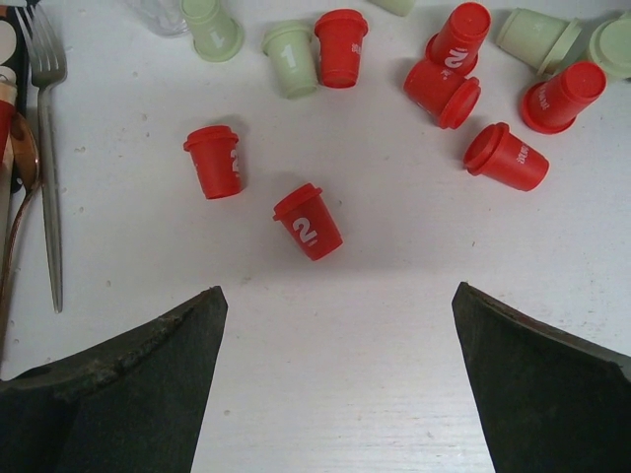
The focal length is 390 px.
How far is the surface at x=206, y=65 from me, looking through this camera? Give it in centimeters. 28.6 centimeters.
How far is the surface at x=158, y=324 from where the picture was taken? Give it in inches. 4.1 inches.
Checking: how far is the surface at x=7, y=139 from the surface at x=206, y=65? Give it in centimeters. 14.6 centimeters.
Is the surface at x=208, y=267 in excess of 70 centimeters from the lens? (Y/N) N.
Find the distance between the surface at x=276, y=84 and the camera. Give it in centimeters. 28.1 centimeters.
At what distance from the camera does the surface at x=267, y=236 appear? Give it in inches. 10.6 inches.
